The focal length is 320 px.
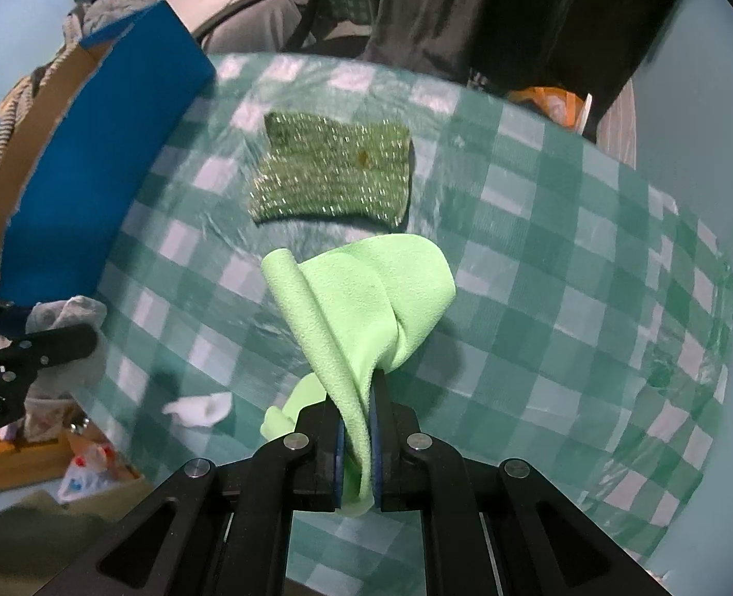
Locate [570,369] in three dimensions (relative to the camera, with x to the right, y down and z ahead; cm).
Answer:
(12.6, 4.4, 16.4)

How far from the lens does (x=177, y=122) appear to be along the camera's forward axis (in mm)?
233

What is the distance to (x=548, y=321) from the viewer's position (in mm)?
171

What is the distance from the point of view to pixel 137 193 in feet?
0.742

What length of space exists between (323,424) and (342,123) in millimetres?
189

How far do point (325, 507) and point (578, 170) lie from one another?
249 mm

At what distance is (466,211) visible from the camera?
0.616 ft

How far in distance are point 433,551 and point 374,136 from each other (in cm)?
21.0

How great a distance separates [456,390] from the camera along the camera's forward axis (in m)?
0.172

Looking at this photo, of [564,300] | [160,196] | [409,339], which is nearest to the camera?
[409,339]

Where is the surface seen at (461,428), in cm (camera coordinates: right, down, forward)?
(5.5, 7.5, 16.8)

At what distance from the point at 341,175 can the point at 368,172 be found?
0.017 meters

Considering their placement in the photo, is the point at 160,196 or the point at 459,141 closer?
the point at 459,141

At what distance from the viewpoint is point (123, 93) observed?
0.158 meters

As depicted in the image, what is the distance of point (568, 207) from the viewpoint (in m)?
0.179

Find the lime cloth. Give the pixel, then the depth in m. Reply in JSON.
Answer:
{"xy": [368, 302], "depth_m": 0.120}

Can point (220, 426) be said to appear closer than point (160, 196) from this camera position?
Yes

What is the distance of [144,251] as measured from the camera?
8.42 inches
